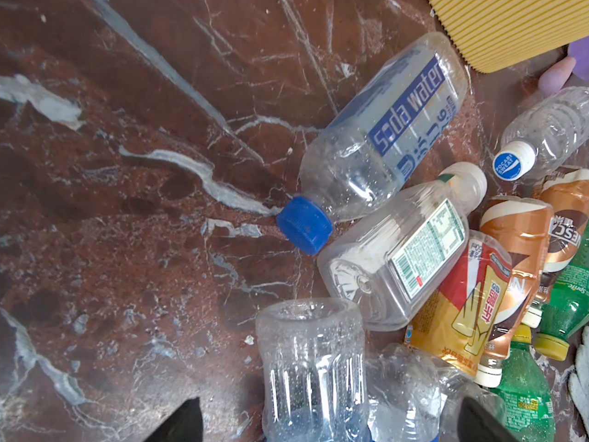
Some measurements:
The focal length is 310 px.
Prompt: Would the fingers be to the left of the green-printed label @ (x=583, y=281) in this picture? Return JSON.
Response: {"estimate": true}

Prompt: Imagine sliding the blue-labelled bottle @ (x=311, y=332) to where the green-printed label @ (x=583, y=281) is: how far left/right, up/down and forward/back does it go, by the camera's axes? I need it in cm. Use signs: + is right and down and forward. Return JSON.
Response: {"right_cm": 28.6, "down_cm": -0.2, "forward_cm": 18.0}

